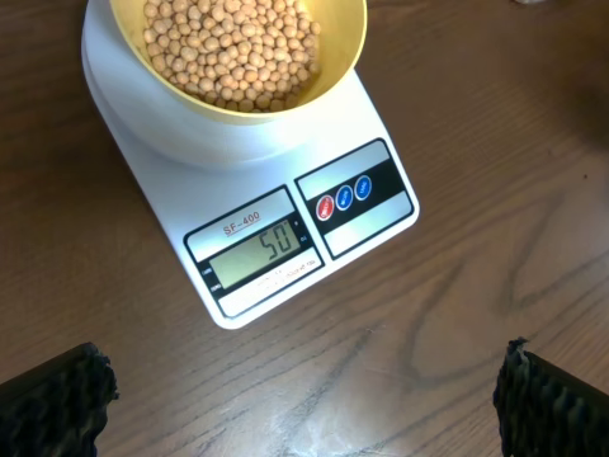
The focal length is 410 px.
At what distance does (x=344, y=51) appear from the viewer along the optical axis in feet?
0.698

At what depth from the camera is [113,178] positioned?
0.242 meters

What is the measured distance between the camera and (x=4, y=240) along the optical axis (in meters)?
0.224

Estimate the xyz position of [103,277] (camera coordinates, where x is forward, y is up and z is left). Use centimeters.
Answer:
(23.5, -2.8, 11.4)

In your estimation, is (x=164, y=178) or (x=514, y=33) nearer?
(x=164, y=178)

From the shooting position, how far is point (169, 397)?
0.236 metres

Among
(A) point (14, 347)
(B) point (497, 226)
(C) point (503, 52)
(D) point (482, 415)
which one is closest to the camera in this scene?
(A) point (14, 347)

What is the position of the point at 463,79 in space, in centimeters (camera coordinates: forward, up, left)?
(31.5, 11.5, -12.3)

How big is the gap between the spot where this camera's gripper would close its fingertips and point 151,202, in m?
0.162

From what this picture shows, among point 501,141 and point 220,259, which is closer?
point 220,259

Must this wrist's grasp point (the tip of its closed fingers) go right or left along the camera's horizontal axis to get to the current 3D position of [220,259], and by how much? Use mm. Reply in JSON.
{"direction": "left", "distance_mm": 48}

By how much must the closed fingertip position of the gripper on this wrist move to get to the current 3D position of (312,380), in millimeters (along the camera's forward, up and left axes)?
(163, -61, -5)

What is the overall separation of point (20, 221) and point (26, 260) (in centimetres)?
2.2

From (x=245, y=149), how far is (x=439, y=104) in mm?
163

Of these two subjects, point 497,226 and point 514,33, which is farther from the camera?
point 514,33

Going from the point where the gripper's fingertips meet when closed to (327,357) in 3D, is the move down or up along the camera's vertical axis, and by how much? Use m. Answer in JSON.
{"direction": "down", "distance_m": 0.048}

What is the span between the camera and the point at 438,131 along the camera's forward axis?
0.996 feet

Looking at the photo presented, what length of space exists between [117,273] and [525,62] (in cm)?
34.5

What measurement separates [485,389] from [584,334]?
99mm

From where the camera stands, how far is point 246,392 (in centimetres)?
24.7

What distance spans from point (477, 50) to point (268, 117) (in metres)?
0.226

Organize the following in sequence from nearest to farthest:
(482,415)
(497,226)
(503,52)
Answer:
1. (482,415)
2. (497,226)
3. (503,52)

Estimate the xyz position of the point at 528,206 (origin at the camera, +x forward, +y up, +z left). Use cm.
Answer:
(31.7, 1.7, -17.4)

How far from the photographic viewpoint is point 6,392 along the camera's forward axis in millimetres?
69

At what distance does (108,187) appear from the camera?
0.790 ft

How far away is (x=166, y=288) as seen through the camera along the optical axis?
243mm

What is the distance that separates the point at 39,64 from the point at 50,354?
16.6 centimetres
